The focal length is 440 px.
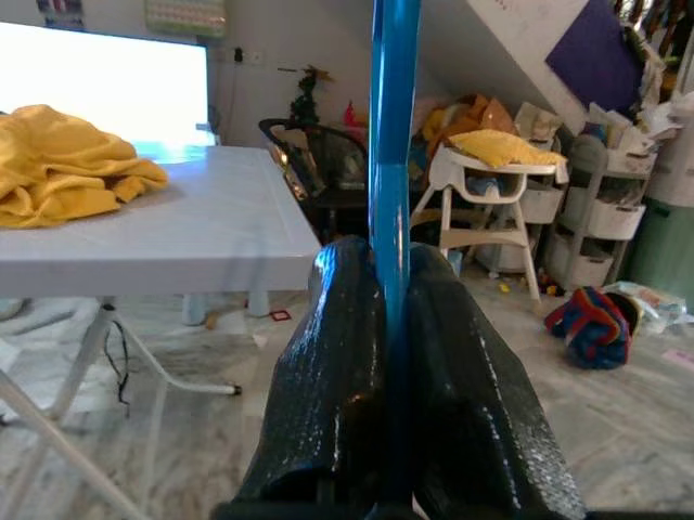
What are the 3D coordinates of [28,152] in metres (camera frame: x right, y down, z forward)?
(-0.358, -0.117, 0.492)

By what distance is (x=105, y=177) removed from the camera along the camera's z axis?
568 millimetres

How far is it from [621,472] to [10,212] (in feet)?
4.851

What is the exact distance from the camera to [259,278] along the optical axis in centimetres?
48.2

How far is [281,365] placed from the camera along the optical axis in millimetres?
66

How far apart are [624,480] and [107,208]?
1387 millimetres

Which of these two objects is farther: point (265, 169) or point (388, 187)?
point (265, 169)

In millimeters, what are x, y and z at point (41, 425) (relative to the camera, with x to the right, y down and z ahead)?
(-498, 277, 714)

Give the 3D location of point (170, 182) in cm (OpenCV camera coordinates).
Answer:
(-28.8, -12.0, 71.7)

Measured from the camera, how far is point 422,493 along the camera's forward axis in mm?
66

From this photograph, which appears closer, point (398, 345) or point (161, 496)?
point (398, 345)

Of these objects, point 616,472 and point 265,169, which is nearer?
point 265,169

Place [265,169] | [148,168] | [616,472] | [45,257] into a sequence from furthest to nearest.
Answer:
[616,472], [265,169], [148,168], [45,257]

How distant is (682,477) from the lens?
1207 mm

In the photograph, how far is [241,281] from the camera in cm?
47.9

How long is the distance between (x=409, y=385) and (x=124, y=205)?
602 millimetres

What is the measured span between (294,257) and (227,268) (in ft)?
0.237

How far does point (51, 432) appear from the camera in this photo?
0.722 metres

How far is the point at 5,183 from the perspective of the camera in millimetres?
462

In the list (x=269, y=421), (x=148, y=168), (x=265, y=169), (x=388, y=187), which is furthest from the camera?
(x=265, y=169)

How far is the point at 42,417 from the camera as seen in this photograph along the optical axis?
71.5 centimetres

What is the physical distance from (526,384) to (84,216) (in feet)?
1.851

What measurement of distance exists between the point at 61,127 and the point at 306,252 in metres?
0.351
